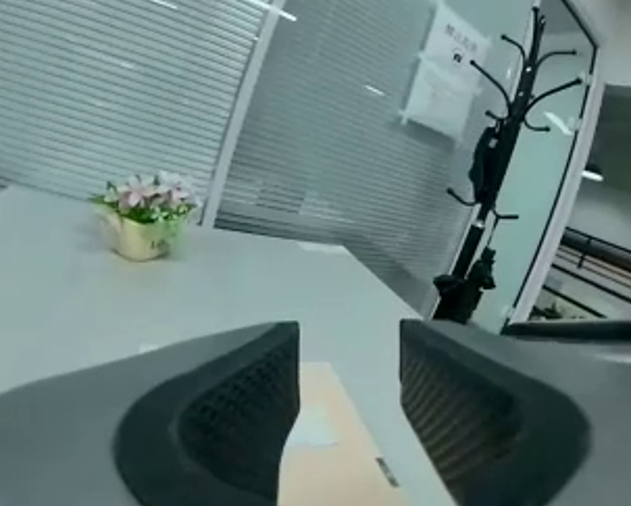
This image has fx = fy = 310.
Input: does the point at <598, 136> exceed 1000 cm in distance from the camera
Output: no
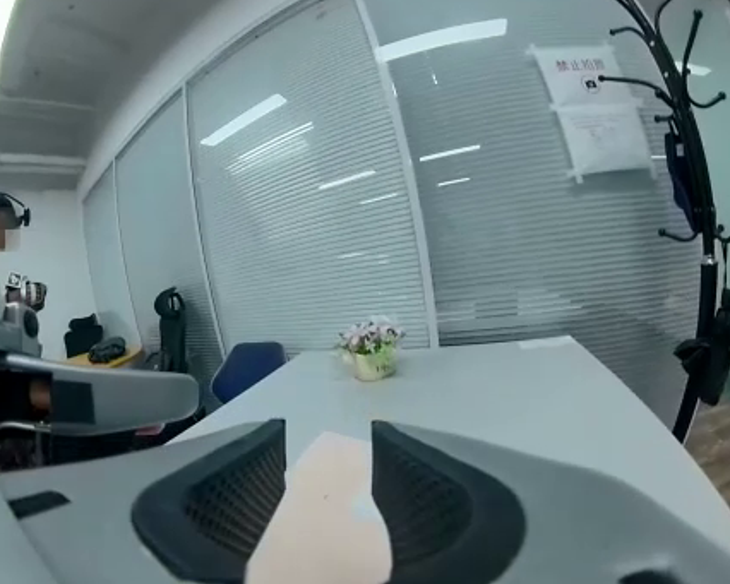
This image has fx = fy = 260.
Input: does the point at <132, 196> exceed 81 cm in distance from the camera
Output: yes
